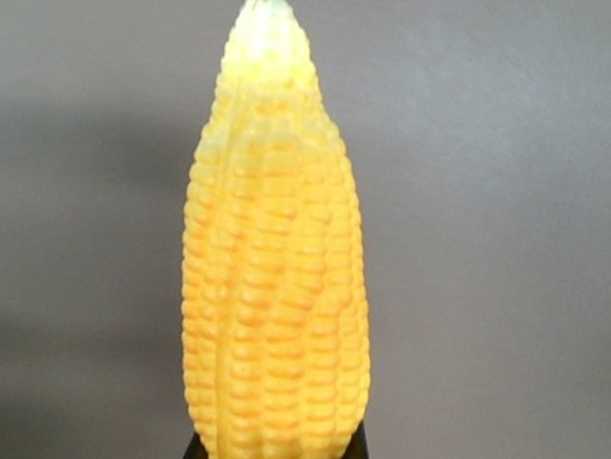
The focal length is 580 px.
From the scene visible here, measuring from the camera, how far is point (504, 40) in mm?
285

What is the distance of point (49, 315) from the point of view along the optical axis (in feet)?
1.06

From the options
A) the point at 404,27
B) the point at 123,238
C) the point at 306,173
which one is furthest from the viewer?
the point at 123,238

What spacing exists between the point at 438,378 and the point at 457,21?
0.19 meters

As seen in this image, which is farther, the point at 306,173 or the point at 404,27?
the point at 404,27

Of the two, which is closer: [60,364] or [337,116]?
[337,116]

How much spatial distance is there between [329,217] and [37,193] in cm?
24.4

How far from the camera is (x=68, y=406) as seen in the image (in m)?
0.33

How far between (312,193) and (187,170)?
0.20 meters

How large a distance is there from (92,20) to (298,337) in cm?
24.0

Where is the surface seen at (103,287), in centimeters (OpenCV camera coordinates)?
(-11.1, 3.2, 31.8)

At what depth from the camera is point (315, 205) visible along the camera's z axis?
11.4 cm

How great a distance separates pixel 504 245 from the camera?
305mm

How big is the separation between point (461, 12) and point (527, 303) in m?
0.16

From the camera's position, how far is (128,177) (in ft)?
1.00

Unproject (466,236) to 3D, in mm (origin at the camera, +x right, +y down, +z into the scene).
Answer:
(86, 4, 305)

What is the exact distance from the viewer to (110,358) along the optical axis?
0.33 meters

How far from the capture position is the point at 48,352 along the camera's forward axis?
0.33 metres

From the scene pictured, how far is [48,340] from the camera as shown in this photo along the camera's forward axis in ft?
1.07

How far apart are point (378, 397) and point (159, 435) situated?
13.0 centimetres

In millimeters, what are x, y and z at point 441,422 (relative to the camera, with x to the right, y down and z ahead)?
(78, 111, 326)

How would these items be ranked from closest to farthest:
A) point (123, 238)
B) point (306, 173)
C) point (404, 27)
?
point (306, 173)
point (404, 27)
point (123, 238)

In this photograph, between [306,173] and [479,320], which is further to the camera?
[479,320]
